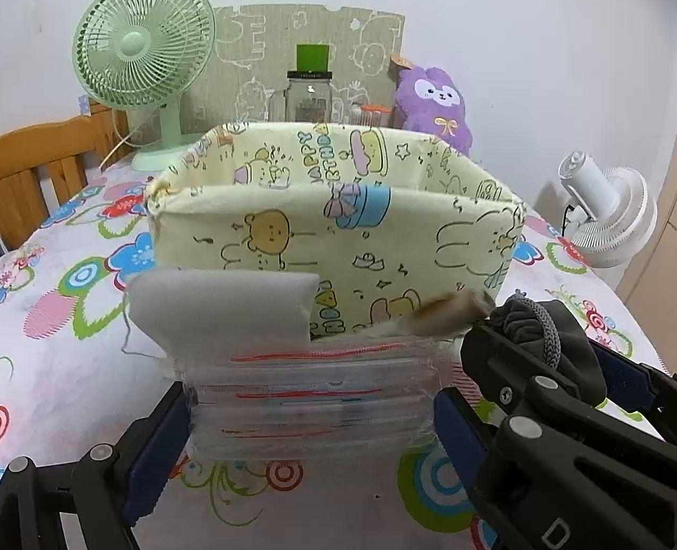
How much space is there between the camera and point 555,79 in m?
0.564

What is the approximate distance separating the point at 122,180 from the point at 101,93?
0.147m

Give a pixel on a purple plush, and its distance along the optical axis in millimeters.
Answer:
(435, 106), 503 millimeters

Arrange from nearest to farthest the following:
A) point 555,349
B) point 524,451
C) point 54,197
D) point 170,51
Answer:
point 524,451 → point 555,349 → point 170,51 → point 54,197

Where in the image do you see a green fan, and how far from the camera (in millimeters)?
(139, 59), 300 millimeters

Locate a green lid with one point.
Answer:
(313, 58)

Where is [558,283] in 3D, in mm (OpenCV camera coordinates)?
(225, 4, 278)

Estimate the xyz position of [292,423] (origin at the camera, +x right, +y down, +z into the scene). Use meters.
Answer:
(-0.015, 0.051, 0.104)

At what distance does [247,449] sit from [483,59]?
77.9 cm

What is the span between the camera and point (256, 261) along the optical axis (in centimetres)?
15.2

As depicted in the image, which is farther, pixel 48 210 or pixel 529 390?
pixel 48 210

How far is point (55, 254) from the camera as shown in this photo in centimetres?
24.9

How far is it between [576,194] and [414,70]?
1.473 feet

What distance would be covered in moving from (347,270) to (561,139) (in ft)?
2.797

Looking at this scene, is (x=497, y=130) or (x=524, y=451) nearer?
(x=524, y=451)

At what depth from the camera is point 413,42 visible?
52.4 cm

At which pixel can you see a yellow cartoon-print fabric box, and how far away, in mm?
(337, 239), 151 mm

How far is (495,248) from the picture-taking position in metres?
0.160

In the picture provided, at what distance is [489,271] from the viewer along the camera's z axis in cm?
16.9

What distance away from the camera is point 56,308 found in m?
0.191

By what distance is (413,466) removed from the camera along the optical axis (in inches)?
5.38

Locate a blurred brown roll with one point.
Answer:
(448,314)
